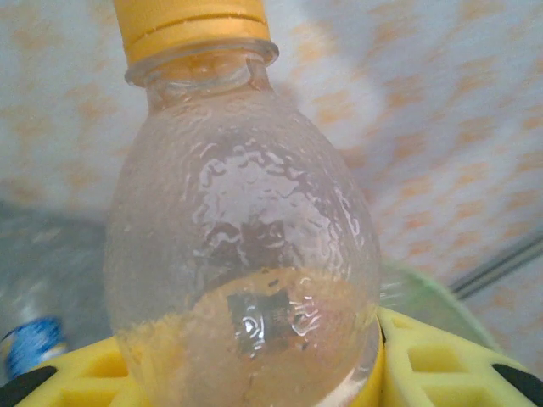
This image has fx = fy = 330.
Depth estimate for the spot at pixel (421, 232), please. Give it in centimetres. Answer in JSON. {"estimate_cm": 65.6}
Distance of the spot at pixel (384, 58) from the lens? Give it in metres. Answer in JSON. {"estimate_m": 0.406}
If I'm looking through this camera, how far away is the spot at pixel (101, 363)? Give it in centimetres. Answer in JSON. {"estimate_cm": 6.9}
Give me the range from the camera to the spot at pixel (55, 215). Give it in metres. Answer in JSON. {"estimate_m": 0.533}
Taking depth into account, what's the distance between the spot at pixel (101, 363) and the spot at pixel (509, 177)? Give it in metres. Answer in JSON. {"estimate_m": 0.675}
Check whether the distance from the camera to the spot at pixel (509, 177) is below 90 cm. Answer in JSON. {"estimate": true}
